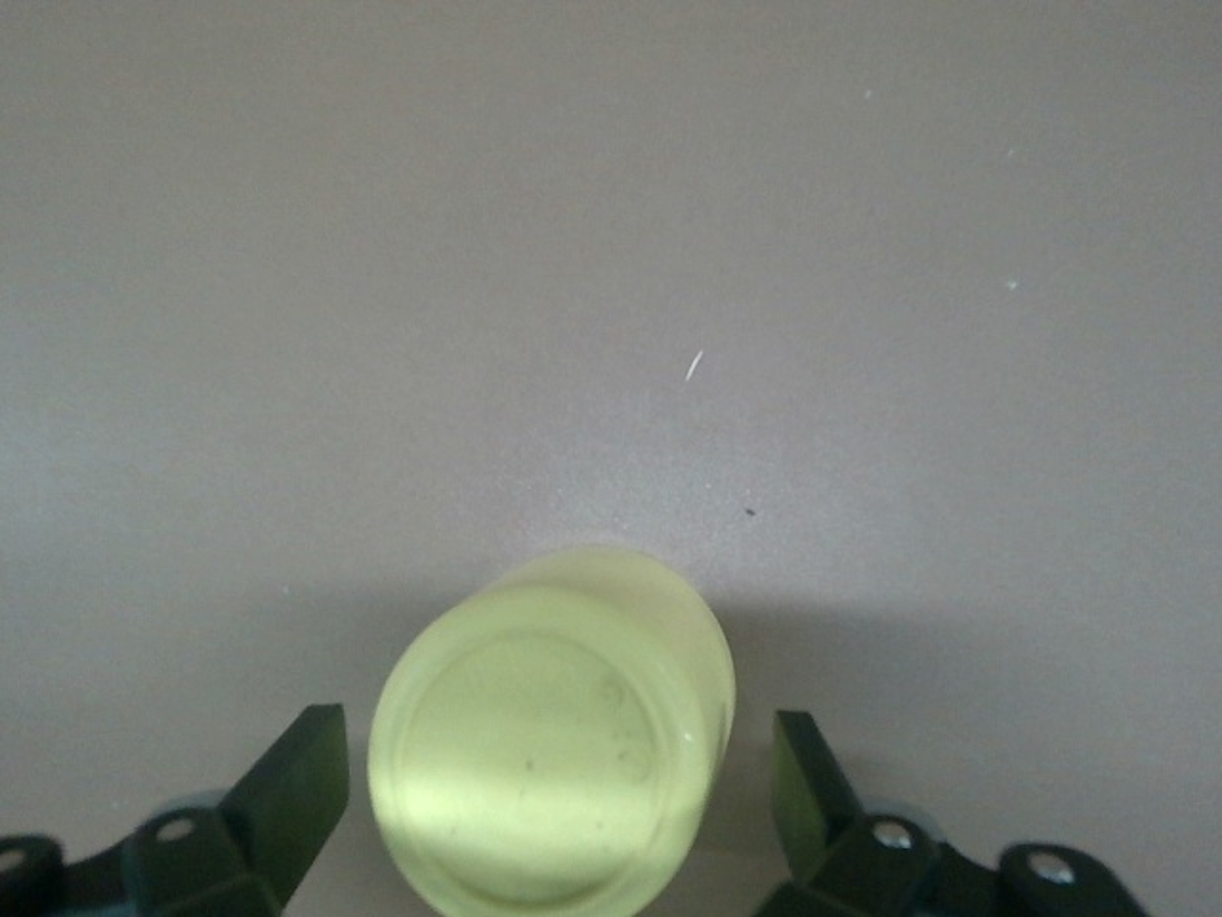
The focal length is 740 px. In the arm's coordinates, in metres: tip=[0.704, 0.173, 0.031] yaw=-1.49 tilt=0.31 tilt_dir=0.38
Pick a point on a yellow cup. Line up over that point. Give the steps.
Yellow cup: pixel (548, 734)
Going straight down, the gripper lands at: (567, 730)
Error right in the image ≈ 0.006 m (measured in the arm's xy plane; from this camera angle, the point appears left of the landing spot)
Error up in the image ≈ 0.009 m
Image right, in the arm's axes = (cos(yaw), sin(yaw)) = (cos(-1.49), sin(-1.49)) = (0.081, -0.997)
Image up, in the arm's axes = (-sin(yaw), cos(yaw)) = (0.997, 0.081)
Move = error right × image right + error up × image up = 0.006 × (0.081, -0.997) + 0.009 × (0.997, 0.081) = (0.009, -0.005) m
Goal = tip + move = (0.704, 0.173) + (0.009, -0.005) = (0.713, 0.168) m
Distance to move = √(0.009² + (-0.005)²) = 0.010 m
Lined up already (within 0.02 m)? 0.010 < 0.02, so yes
